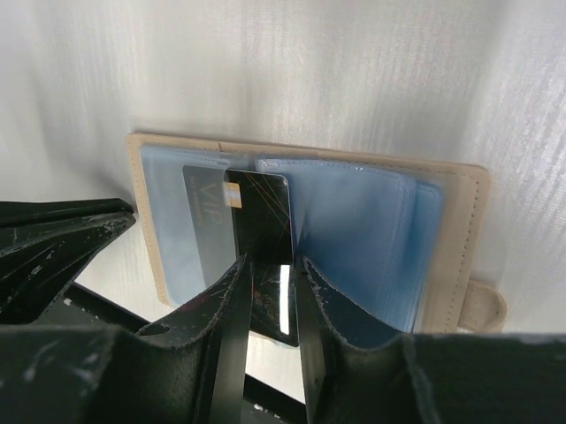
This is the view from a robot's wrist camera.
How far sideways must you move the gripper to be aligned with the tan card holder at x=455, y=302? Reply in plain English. Should be 0.068 m to the right.
